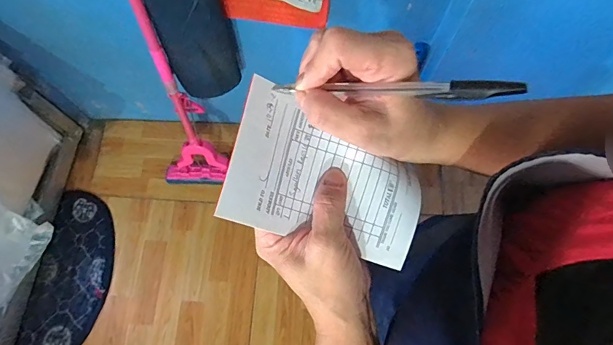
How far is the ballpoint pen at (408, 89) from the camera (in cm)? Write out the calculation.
Edges: (273, 90), (527, 90)
Physical span across the line of sight: about 15.4 cm
Span in pixels = 527 - 273 = 254 px
Focal length: about 410 px
Distance from the camera = focal length * physical span / span in pixels = 410 * 15.4 / 254 = 24.9 cm
